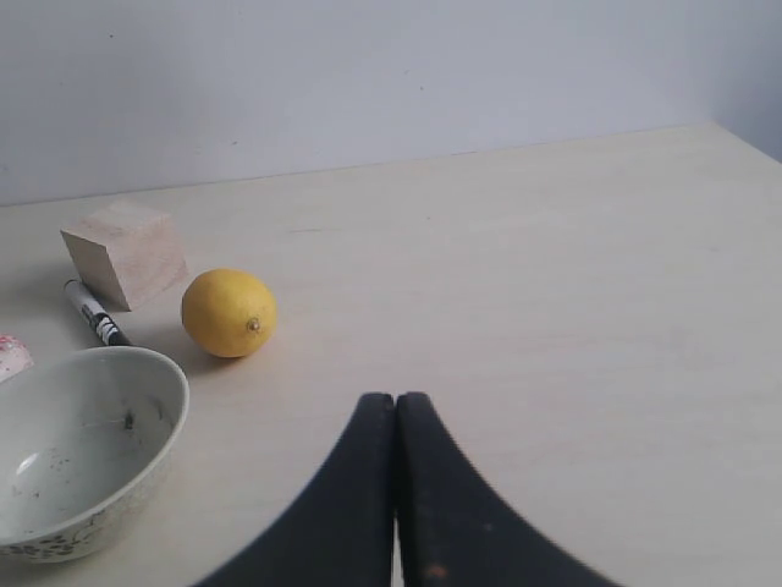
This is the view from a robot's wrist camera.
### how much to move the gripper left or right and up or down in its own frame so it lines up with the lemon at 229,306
102 mm to the left / 85 mm down.

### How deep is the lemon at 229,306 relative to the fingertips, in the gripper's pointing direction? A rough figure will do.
256 mm.

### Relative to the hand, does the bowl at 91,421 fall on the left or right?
Left.

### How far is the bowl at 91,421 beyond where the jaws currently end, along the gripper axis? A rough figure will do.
208 mm.

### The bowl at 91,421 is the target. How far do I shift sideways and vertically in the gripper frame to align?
176 mm to the left / 137 mm down.

